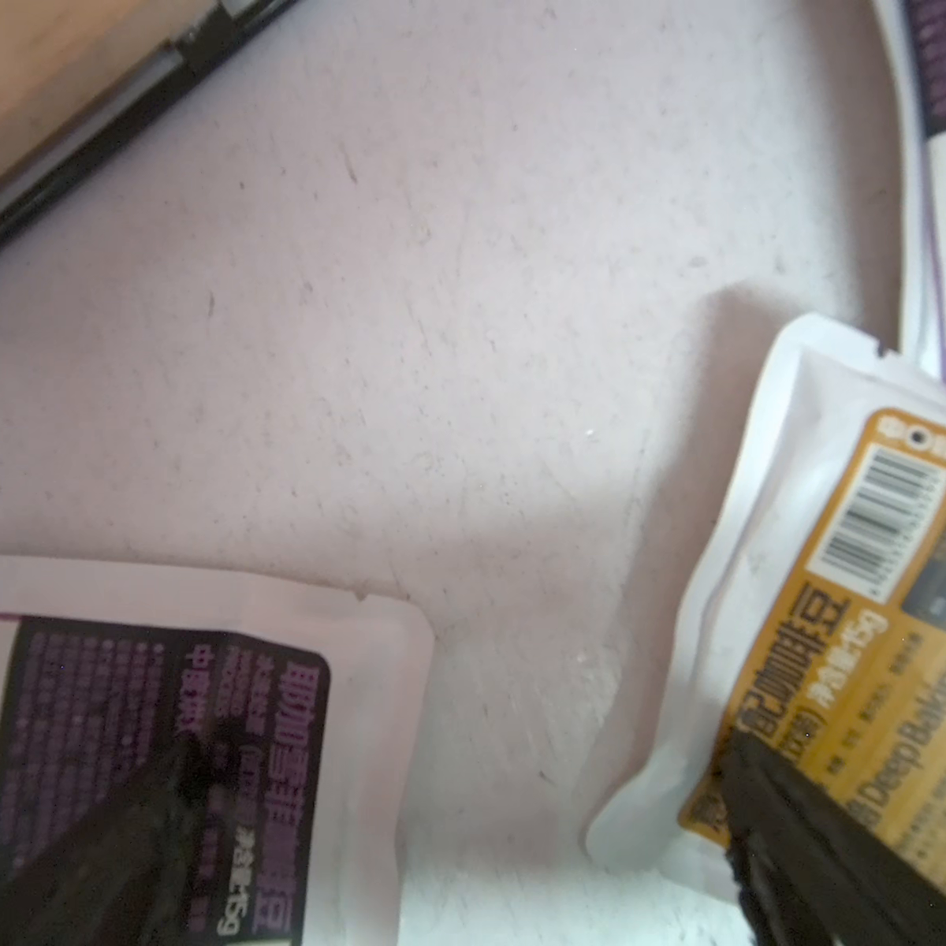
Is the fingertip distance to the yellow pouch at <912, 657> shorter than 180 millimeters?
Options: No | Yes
Yes
